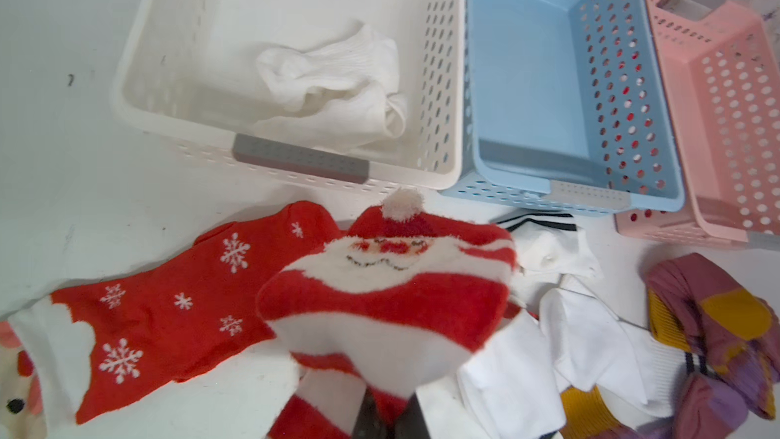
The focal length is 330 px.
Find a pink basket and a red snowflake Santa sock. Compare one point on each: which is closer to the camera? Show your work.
Pink basket: pixel (754, 201), depth ≈ 40.9 cm
Red snowflake Santa sock: pixel (108, 339), depth ≈ 20.5 cm
Depths: 20.5 < 40.9
Answer: red snowflake Santa sock
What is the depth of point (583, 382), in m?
0.288
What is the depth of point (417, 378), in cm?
8.1
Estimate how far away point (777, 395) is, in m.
0.390
